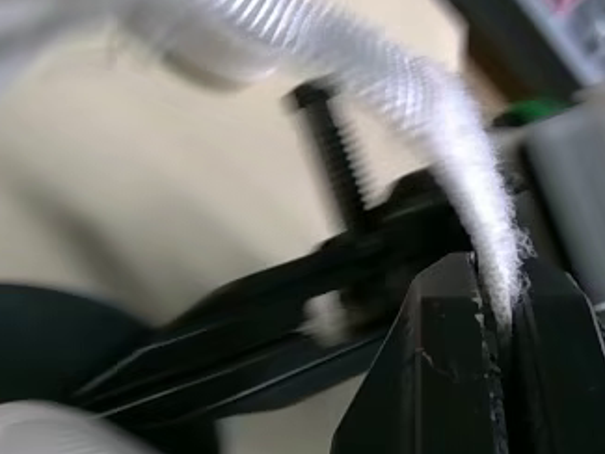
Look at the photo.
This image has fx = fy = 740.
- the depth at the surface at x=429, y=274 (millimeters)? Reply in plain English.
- The estimated depth of the surface at x=429, y=274 from the camera is 79 mm.
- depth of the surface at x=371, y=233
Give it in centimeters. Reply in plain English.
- The surface at x=371, y=233 is at a depth of 17.6 cm.
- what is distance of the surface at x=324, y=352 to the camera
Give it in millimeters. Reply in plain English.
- The estimated depth of the surface at x=324, y=352 from the camera is 168 mm.
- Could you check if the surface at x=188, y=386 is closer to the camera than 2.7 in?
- no
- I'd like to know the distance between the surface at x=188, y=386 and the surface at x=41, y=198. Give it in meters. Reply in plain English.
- From the surface at x=188, y=386 to the surface at x=41, y=198 it is 0.090 m.
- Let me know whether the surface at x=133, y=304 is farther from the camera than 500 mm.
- no
